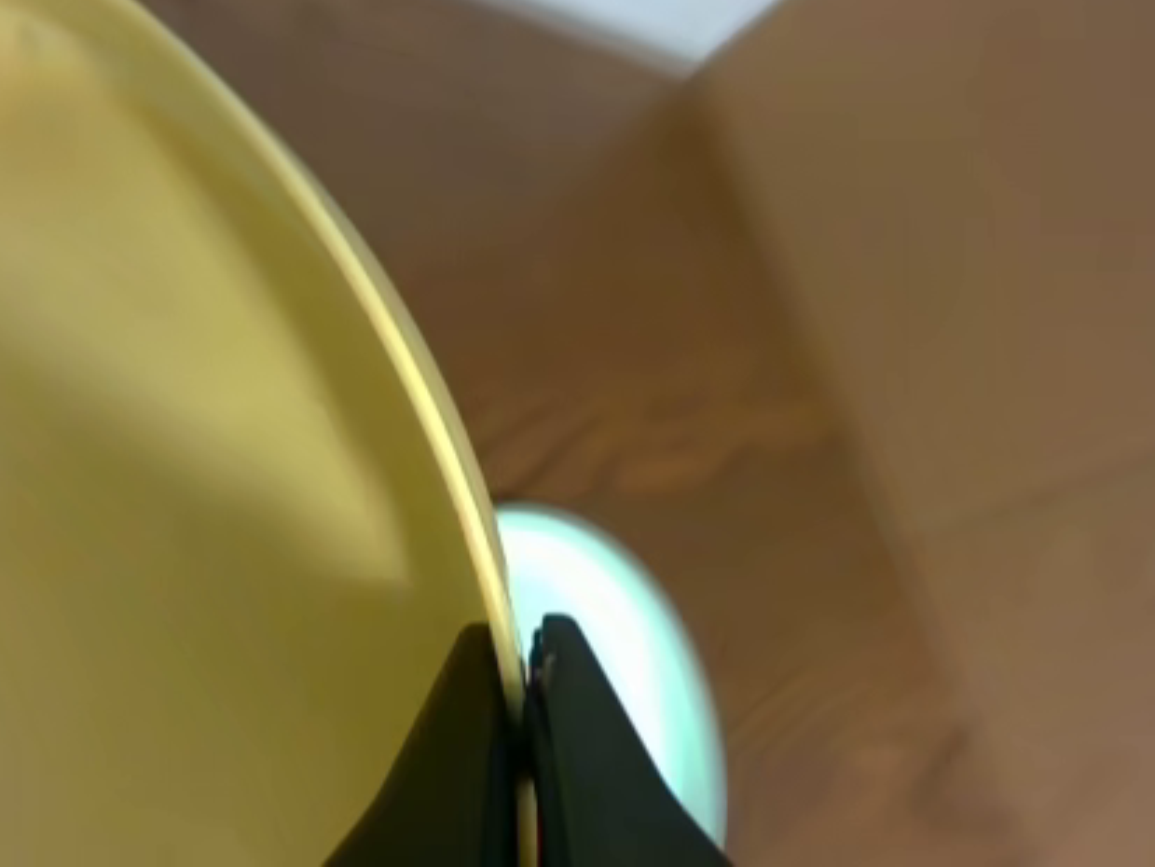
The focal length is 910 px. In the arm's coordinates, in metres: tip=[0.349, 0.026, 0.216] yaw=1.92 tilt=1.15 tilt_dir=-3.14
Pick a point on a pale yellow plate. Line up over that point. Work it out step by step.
Pale yellow plate: pixel (60, 569)
Where the gripper would land: (385, 730)
Offset right in the image ≈ -0.036 m
Offset up in the image ≈ 0.020 m
Image right, in the arm's axes = (cos(yaw), sin(yaw)) = (cos(1.92), sin(1.92)) = (-0.342, 0.940)
Image up, in the arm's axes = (-sin(yaw), cos(yaw)) = (-0.940, -0.342)
Move = offset right × image right + offset up × image up = -0.036 × (-0.342, 0.940) + 0.020 × (-0.940, -0.342) = (-0.006, -0.041) m
Target = tip + move = (0.349, 0.026) + (-0.006, -0.041) = (0.343, -0.015) m
Length of the move = √((-0.006)² + (-0.041)²) = 0.041 m
Lined up to begin with (within 0.02 m)? 0.041 ≥ 0.02, so no
